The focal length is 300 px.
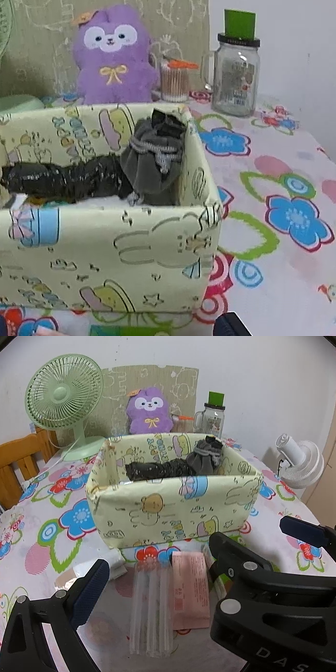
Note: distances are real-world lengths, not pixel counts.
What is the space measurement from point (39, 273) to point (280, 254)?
0.204m

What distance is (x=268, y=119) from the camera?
52.0cm

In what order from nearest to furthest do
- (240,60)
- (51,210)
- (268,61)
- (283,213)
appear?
(51,210) < (283,213) < (240,60) < (268,61)

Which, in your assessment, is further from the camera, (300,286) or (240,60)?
(240,60)

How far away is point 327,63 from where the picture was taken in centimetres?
59.5

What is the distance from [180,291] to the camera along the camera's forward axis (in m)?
0.175

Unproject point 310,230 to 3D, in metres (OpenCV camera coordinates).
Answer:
(0.150, 0.055, 0.281)

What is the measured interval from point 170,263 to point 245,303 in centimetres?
8.9

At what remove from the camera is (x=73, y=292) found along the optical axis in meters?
0.169

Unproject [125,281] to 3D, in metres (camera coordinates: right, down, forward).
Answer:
(-0.025, 0.068, 0.167)

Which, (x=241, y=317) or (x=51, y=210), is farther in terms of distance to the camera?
(x=241, y=317)

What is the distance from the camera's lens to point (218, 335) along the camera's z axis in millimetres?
103

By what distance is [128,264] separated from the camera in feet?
0.518

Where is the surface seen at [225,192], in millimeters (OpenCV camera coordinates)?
(64, 24, 323)

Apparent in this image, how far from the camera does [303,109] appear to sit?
655 mm

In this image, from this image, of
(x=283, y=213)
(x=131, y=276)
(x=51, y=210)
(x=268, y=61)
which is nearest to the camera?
(x=51, y=210)

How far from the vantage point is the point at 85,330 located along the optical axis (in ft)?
0.582

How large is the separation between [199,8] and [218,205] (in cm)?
52.1

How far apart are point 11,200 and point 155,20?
0.450m

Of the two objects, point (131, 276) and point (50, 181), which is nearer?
point (131, 276)

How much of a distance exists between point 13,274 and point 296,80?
66.5 centimetres

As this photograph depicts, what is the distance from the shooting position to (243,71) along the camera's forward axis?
47.2cm

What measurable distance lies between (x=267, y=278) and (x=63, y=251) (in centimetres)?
16.8
